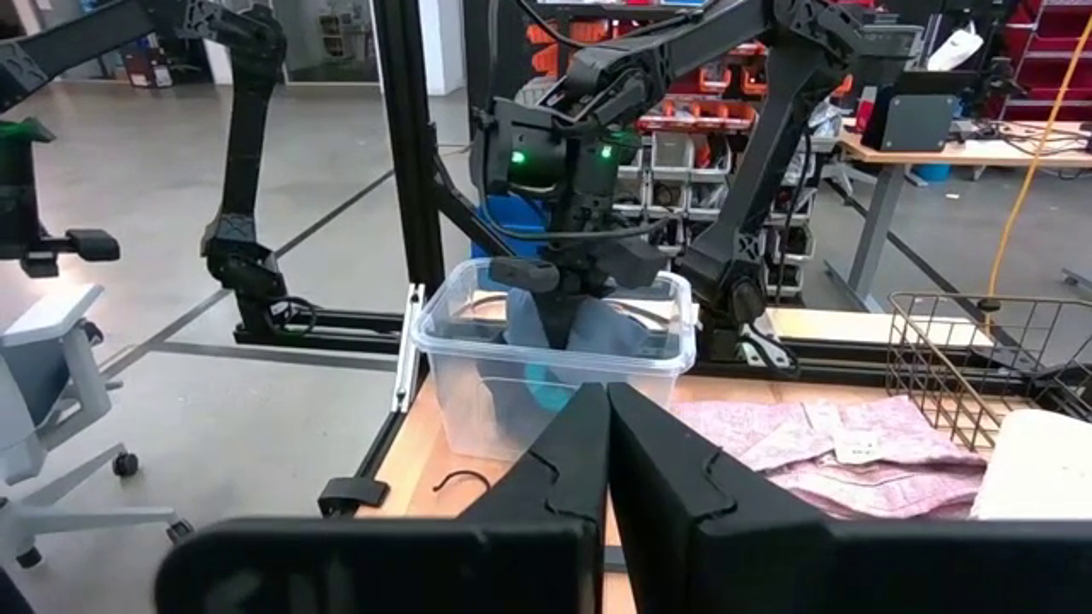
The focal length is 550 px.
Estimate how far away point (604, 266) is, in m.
0.486
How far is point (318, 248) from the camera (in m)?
3.080
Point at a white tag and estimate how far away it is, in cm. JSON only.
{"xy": [855, 442], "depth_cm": 49.6}
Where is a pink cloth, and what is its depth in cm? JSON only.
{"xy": [918, 480], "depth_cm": 44.2}
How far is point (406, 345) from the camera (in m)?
0.644
